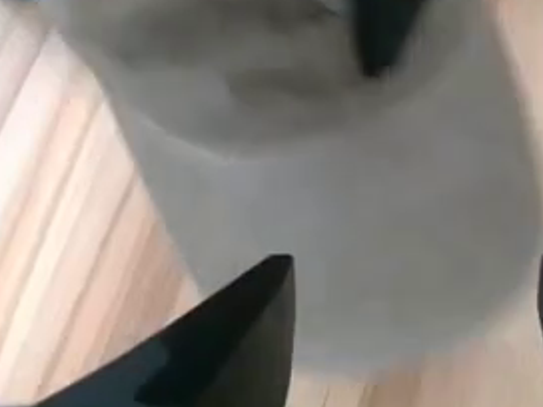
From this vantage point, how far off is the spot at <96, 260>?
36.8 cm
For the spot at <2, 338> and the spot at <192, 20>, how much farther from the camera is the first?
19.4 cm
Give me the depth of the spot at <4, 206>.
39.4 cm
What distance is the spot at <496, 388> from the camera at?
29.2 cm
